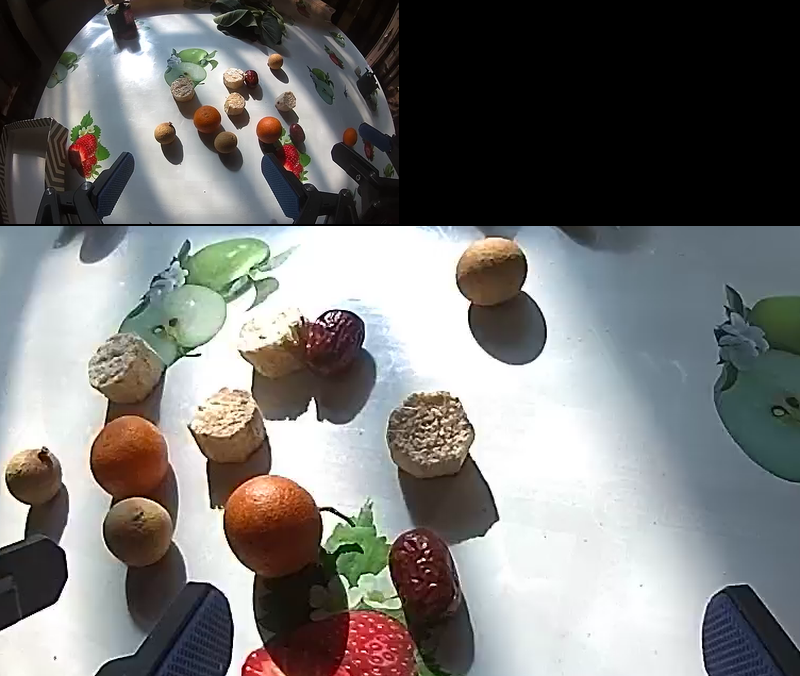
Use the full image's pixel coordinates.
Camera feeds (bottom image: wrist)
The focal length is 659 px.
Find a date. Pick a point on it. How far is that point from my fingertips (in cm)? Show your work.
Where the fingertips would meet: pixel (460, 598), depth ≈ 12.9 cm
Date: pixel (422, 572), depth ≈ 18.6 cm
Forward = object depth − fingertip depth = 18.6 − 12.9 = 5.7 cm
Right of the fingertips ≈ -1.0 cm
Down from the fingertips ≈ 0.8 cm
Total distance = √(forward² + right² + down²) = √(5.7² + (-1.0)² + 0.8²) = 5.8 cm
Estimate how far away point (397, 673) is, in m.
0.18
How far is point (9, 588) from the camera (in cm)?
12.3
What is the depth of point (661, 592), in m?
0.19
